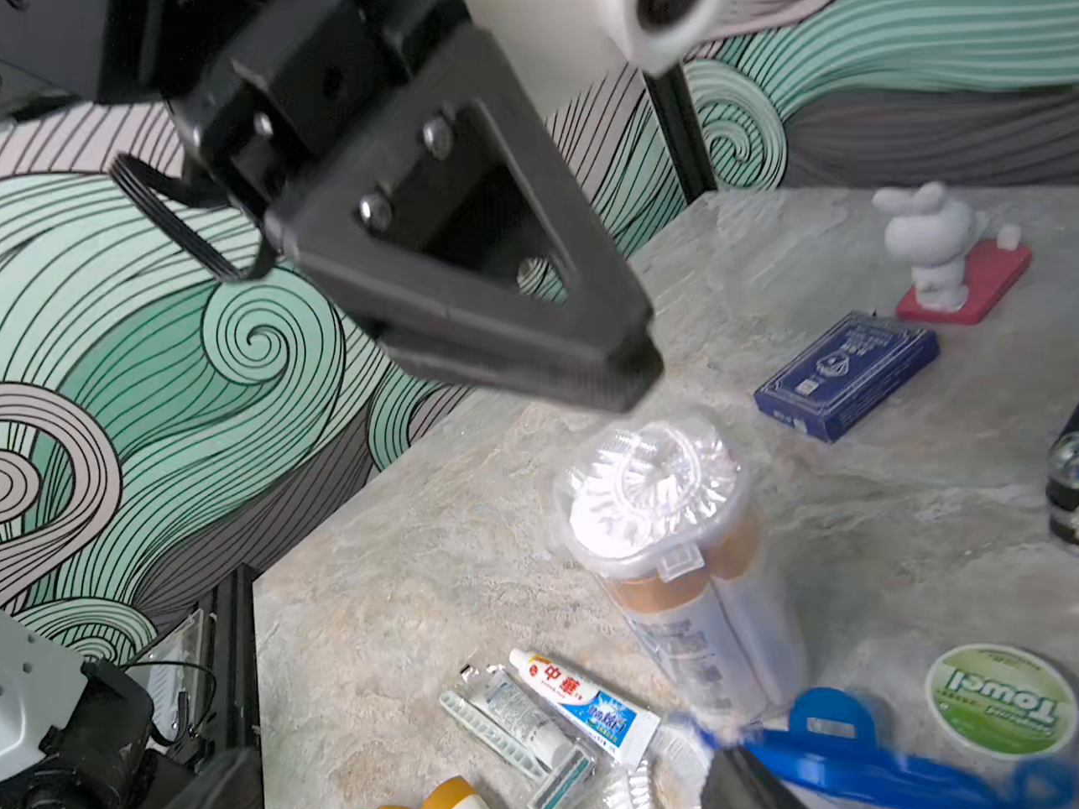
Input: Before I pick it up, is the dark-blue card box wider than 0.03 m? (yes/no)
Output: Yes.
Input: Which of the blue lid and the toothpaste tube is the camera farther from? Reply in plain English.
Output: Ranking the blue lid and the toothpaste tube by depth, the farther comes out as the toothpaste tube.
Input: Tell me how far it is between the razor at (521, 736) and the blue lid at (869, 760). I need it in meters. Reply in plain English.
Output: Going straight from the razor to the blue lid covers 0.170 m.
